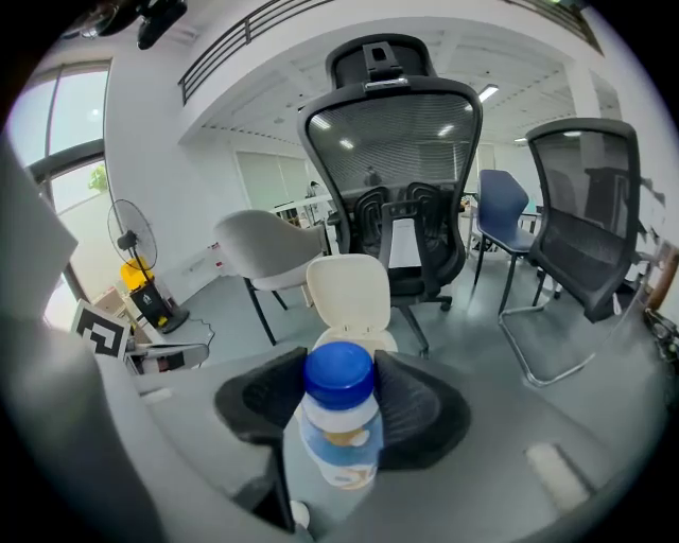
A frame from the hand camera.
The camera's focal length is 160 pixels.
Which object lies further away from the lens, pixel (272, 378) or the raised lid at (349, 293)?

the raised lid at (349, 293)

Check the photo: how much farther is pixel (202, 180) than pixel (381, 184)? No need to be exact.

1595 millimetres

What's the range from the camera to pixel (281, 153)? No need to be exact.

4038 millimetres

